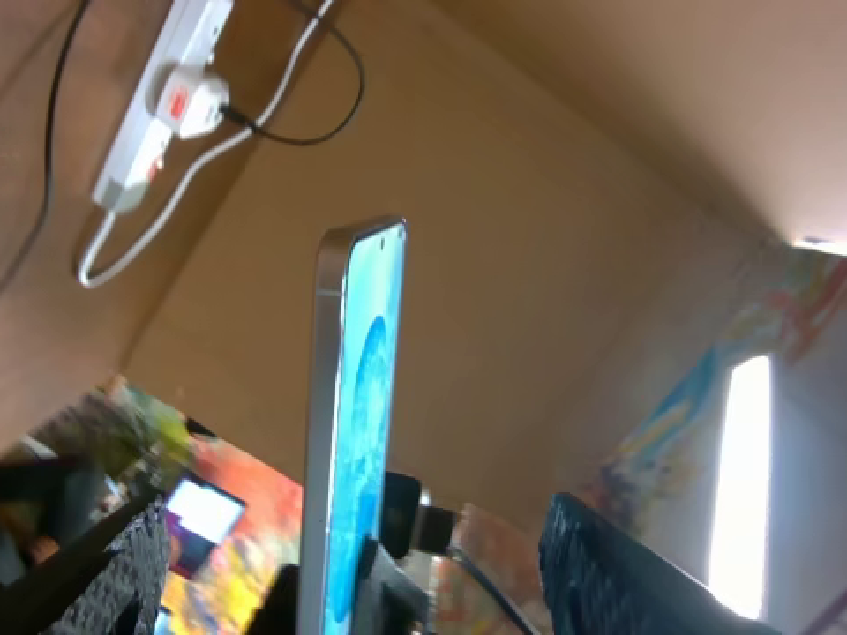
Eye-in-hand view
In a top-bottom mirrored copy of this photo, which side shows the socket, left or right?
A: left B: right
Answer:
A
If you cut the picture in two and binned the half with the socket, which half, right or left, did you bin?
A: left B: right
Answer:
A
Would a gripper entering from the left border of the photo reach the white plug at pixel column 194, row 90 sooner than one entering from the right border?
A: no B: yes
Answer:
B
